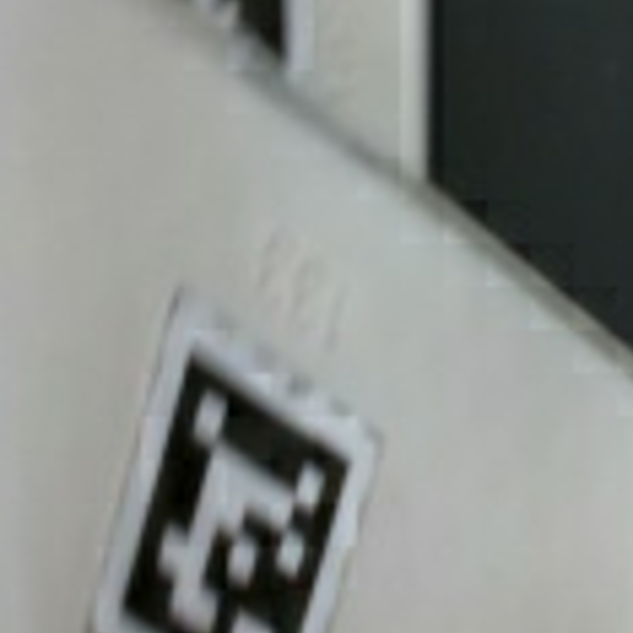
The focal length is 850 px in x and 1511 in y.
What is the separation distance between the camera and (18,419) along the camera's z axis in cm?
9.3

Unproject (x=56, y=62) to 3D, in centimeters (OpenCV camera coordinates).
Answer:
(-2.6, -1.4, 8.8)

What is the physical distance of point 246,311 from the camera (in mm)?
93

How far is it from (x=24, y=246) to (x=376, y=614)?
45 mm

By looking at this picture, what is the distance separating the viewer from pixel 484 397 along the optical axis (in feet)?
0.323

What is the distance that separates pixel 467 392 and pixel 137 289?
38 mm

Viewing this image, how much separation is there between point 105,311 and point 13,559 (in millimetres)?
19

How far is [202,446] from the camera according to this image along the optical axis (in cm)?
9.5

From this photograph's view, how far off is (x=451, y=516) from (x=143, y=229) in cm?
4.0

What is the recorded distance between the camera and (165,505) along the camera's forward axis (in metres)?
0.096

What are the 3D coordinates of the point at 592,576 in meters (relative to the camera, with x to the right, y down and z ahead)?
(0.034, 0.018, 0.104)

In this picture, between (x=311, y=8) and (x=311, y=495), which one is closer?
(x=311, y=495)

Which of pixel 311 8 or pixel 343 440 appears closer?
pixel 343 440

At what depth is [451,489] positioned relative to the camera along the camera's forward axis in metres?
0.100

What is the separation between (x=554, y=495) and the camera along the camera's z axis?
4.02 inches

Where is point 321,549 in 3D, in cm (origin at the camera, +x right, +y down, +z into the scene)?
(0.1, 1.5, 9.9)

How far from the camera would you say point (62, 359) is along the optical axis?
0.092 m

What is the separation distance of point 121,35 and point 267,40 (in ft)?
0.116

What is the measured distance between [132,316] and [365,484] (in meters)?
0.028

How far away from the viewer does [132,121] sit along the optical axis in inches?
3.51

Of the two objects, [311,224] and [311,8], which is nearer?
[311,224]
